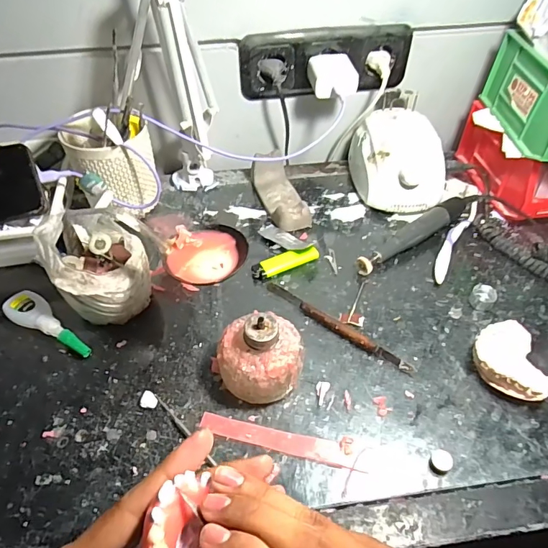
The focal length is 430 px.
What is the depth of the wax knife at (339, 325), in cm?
44.0
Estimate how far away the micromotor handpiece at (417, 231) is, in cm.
52.0
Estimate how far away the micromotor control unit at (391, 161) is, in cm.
57.3
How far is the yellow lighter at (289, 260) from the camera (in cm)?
49.7
